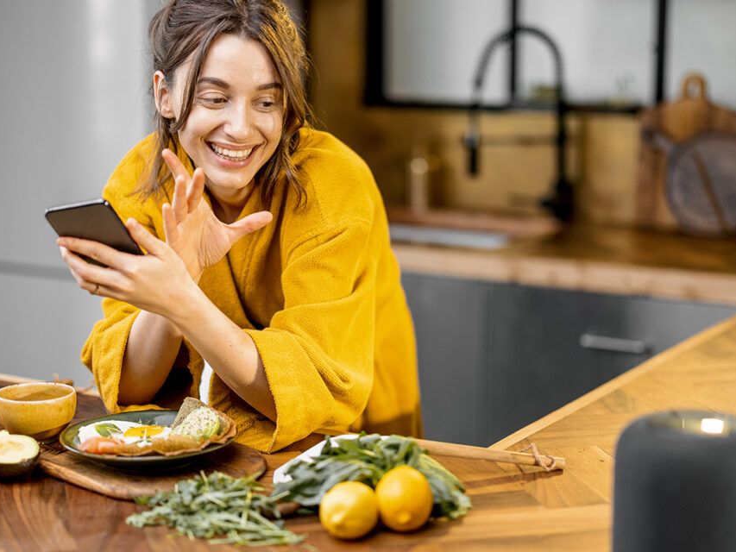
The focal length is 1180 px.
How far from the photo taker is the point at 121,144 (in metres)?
3.53

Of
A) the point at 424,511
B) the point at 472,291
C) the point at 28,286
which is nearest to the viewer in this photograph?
the point at 424,511

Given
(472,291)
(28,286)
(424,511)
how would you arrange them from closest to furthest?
1. (424,511)
2. (472,291)
3. (28,286)

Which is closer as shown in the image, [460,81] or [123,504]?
[123,504]

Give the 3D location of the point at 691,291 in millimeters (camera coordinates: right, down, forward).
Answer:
(821, 41, 3000)

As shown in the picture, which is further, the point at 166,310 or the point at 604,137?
the point at 604,137

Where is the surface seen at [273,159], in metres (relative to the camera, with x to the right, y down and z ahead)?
(-0.15, -0.18, 1.87)

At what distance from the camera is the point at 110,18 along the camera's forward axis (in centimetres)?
346

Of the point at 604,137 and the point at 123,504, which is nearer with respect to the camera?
the point at 123,504

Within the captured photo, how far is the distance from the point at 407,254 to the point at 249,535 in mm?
2074

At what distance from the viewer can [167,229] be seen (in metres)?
1.57

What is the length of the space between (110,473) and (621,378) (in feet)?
3.24

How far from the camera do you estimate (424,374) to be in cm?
333

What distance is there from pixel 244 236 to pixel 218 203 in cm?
7

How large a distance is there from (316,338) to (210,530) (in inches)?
19.6

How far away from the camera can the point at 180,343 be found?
1.80 metres

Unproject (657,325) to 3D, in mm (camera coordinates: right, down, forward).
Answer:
(741, 127, 3029)

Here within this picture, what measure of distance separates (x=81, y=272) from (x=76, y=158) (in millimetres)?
2231

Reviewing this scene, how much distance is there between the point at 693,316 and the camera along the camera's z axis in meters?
2.98

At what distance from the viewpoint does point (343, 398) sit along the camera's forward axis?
175 centimetres

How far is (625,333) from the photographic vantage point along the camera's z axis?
10.1ft

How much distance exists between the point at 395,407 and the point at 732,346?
67 cm

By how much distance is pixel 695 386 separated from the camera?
2.00 m
